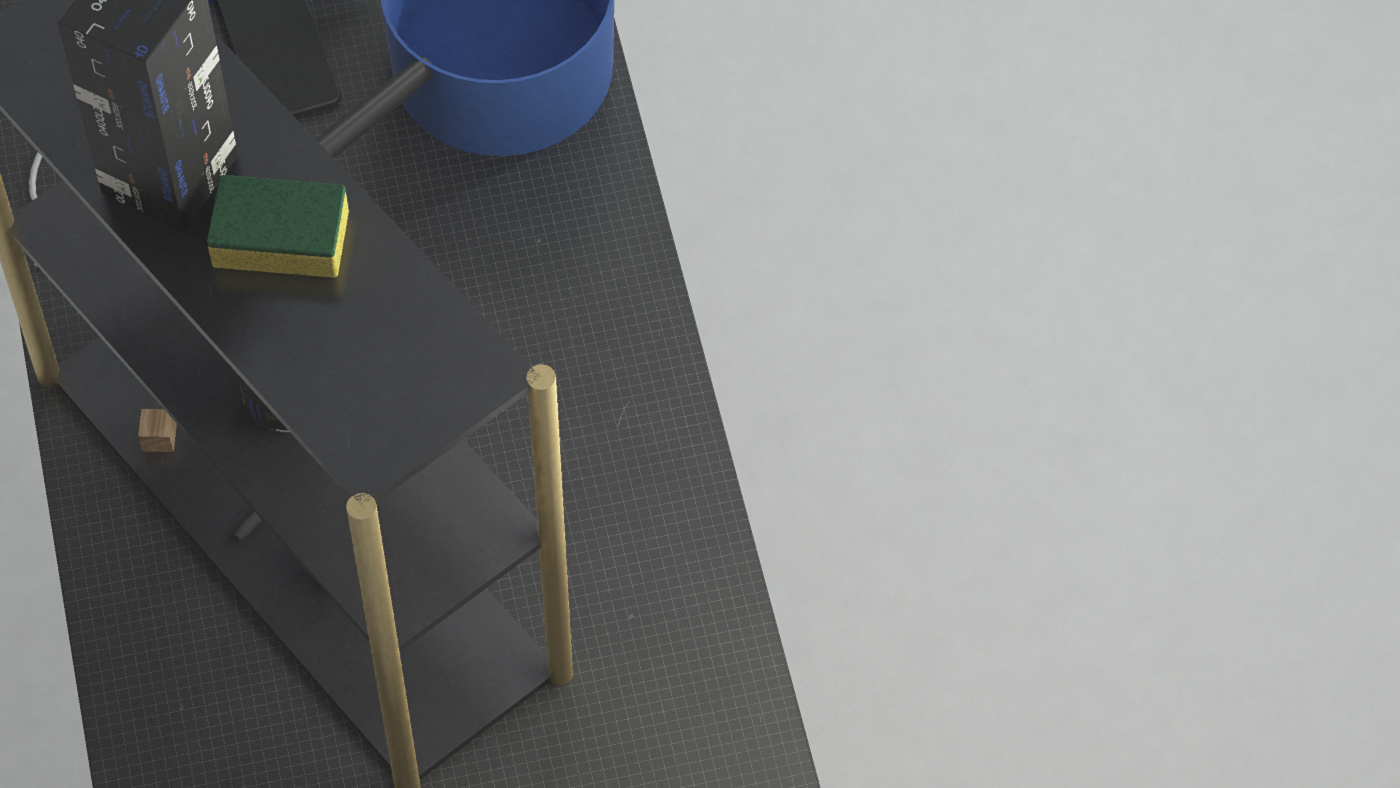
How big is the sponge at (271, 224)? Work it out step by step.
Real size ~ 9.2 cm
Edges: (211, 220), (344, 231)
Apparent size = sqrt((344 - 211)**2 + (231 - 220)**2) = 133 px
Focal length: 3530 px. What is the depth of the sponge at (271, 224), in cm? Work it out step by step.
Depth = focal length * real size / apparent size = 3530 * 9.2 / 133 = 244.2 cm
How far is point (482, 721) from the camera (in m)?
2.785
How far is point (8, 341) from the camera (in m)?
3.918
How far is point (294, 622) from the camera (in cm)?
282.7
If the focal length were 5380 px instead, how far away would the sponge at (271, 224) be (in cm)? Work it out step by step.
Depth = focal length * real size / apparent size = 5380 * 9.2 / 133 = 372.2 cm
